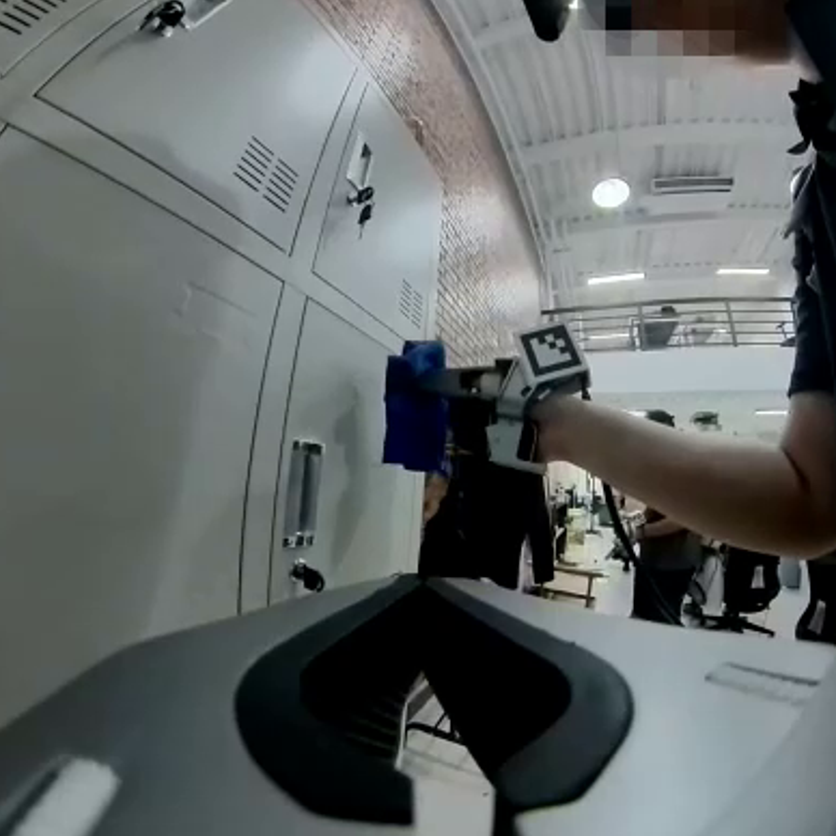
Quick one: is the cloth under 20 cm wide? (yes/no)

Yes

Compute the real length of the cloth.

15.5 cm

